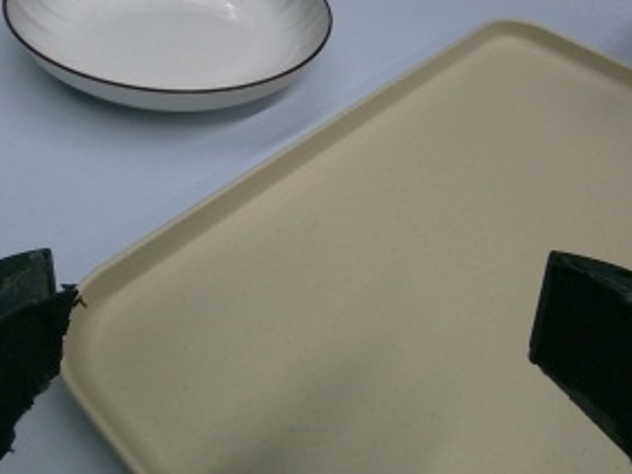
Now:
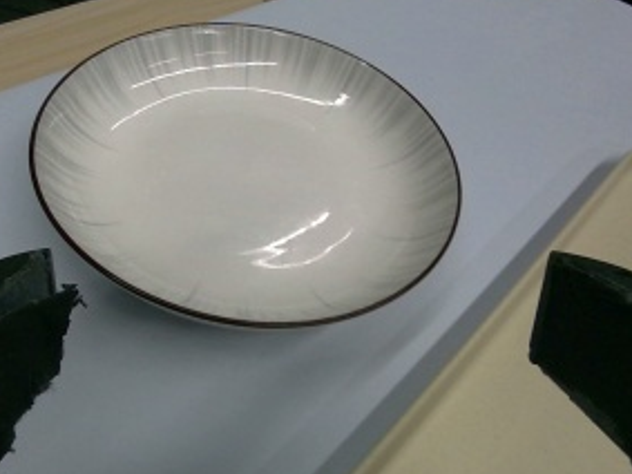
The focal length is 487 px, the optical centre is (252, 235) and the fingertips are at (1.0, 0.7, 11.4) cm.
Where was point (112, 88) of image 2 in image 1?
out of view
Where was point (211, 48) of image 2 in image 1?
out of view
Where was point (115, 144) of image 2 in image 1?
[71, 18]
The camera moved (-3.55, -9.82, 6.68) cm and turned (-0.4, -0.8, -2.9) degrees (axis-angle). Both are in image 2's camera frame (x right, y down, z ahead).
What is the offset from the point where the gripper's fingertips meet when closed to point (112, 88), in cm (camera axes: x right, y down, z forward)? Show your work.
Same point in image 1: out of view, so can't triangulate
Depth ≈ 23.6 cm
Right of the camera = (x - centre x) · depth / focal length = (112 - 252) · 23.6 / 487 = -6.8 cm
Down from the camera = (y - centre y) · depth / focal length = (88 - 235) · 23.6 / 487 = -7.1 cm
From the fingertips = (right, down, depth) - fingertips = (-6.8, -7.1, 23.6) - (1.0, 0.7, 11.4) = (-7.8, -7.8, 12.2) cm
Between the fingers? no
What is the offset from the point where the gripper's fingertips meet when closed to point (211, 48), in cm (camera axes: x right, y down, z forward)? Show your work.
Same point in image 1: out of view, so can't triangulate
Depth ≈ 25.8 cm
Right of the camera = (x - centre x) · depth / focal length = (211 - 252) · 25.8 / 487 = -2.2 cm
Down from the camera = (y - centre y) · depth / focal length = (48 - 235) · 25.8 / 487 = -9.9 cm
From the fingertips = (right, down, depth) - fingertips = (-2.2, -9.9, 25.8) - (1.0, 0.7, 11.4) = (-3.2, -10.6, 14.4) cm
Between the fingers? no
